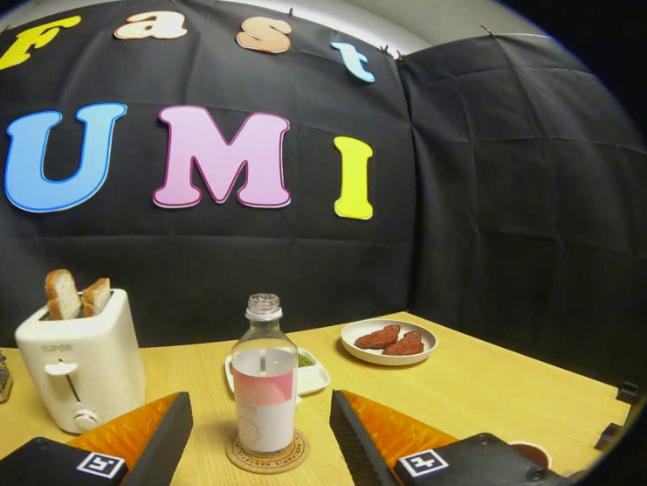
Depth to the bottle at pixel <264, 377>, please. Measure in cm. Approx. 18.9 cm.
Tell me the distance from the viewpoint to the round cork coaster at pixel <268, 453>. Measure in cm. Approx. 20.1 cm.
Camera-to-pixel <480, 145> range? Measure in cm. Approx. 94.3 cm.
Quick one: depth of pixel <379, 434>? Measure in cm. Approx. 8.9 cm.
What distance separates pixel <365, 190> from the camera? Measure in cm. Approx. 92.2 cm.
